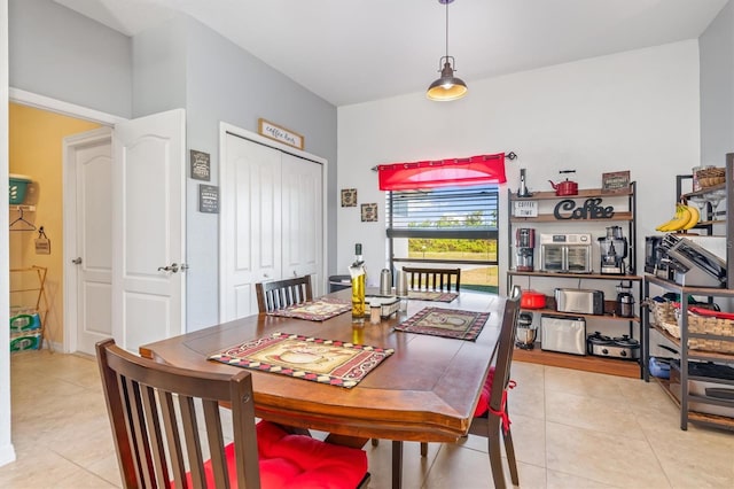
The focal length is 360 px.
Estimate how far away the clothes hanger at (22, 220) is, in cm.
390.0
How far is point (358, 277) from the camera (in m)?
1.777
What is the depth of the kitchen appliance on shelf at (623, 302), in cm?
308.7
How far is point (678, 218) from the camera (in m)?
2.599
